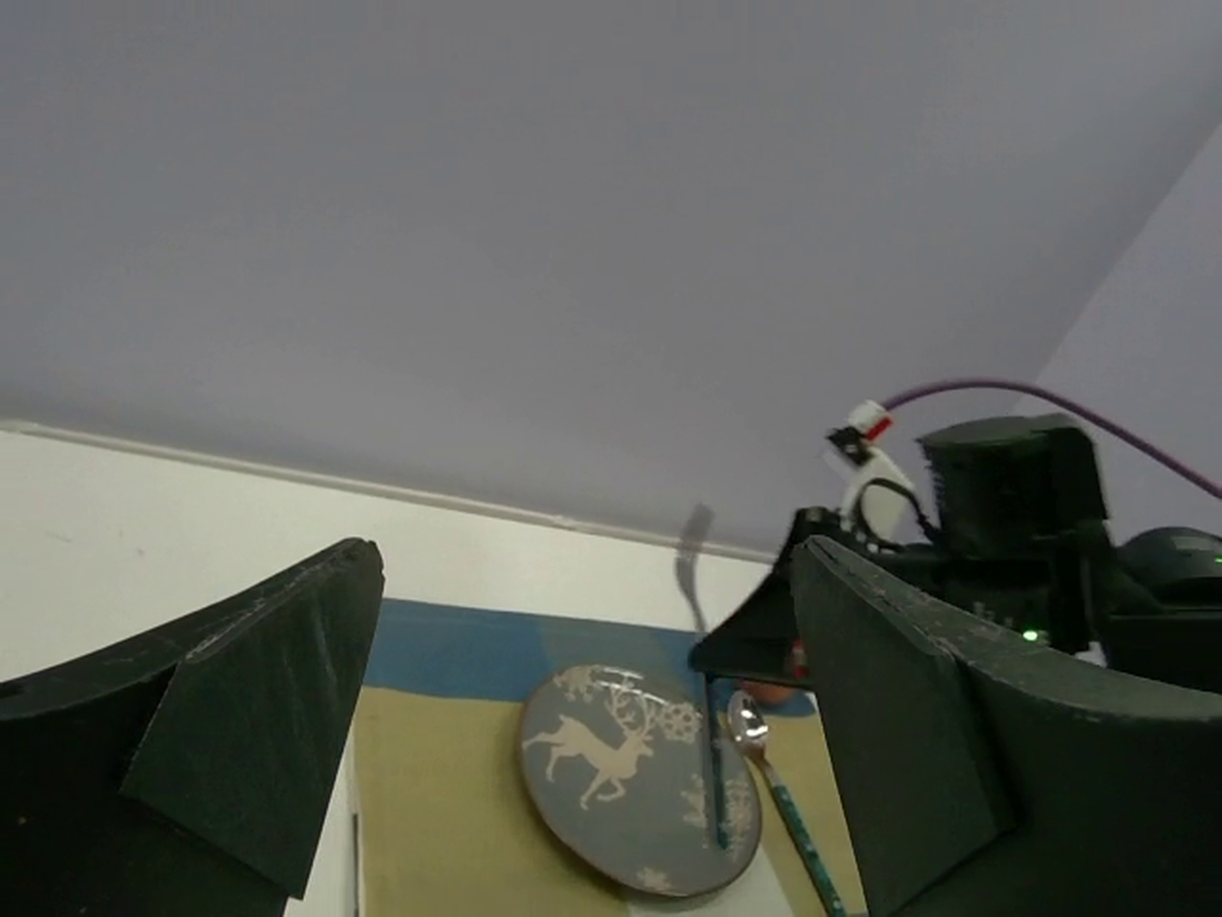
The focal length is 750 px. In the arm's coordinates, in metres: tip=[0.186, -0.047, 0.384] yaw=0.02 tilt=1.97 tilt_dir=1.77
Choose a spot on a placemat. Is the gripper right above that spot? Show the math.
Placemat: at (455, 841)
Where the gripper would land: below the picture
Offset right in the picture: about 0.046 m
Offset up in the picture: about 0.209 m
Picture right, in the arm's axes = (cos(yaw), sin(yaw)) = (cos(0.02), sin(0.02)) = (1.000, 0.020)
Picture up, in the arm's axes = (-sin(yaw), cos(yaw)) = (-0.020, 1.000)
Move = offset right * picture right + offset up * picture up = 0.046 * (1.000, 0.020) + 0.209 * (-0.020, 1.000) = (0.042, 0.210) m
Goal = tip + move = (0.186, -0.047) + (0.042, 0.210) = (0.228, 0.163) m
Length of the move = sqrt(0.042^2 + 0.210^2) = 0.214 m
Lined up (within 0.02 m)? 0.214 >= 0.02, so no
